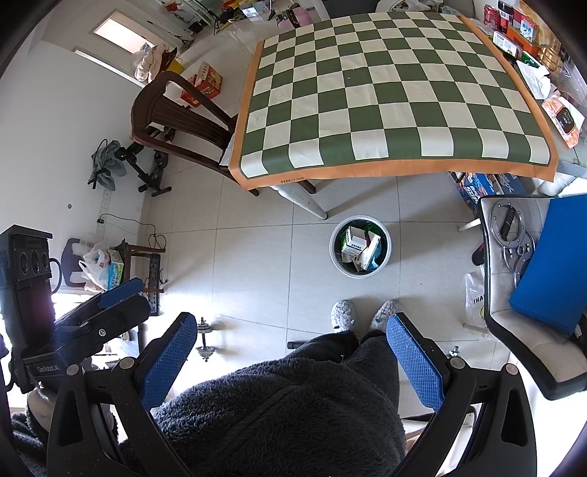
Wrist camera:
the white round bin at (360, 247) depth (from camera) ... 897 millimetres
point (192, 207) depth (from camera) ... 1753 millimetres
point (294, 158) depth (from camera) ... 516 millimetres
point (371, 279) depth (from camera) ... 1108 millimetres
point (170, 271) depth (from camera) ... 1785 millimetres
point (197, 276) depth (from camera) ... 1625 millimetres
